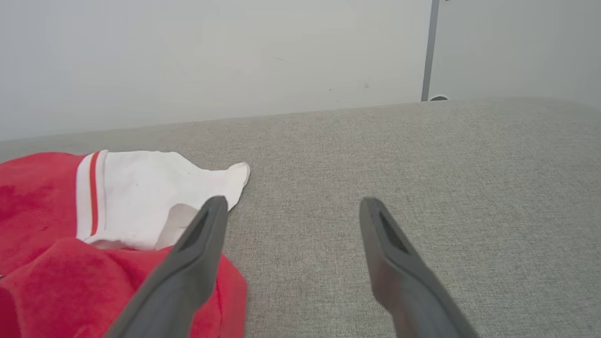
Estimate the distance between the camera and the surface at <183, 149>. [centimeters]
33.6 centimetres
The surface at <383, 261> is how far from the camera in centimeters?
8.3 centimetres
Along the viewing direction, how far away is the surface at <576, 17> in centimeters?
57.6 centimetres
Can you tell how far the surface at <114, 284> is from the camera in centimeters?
13.6 centimetres
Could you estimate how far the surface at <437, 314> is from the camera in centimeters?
6.8 centimetres
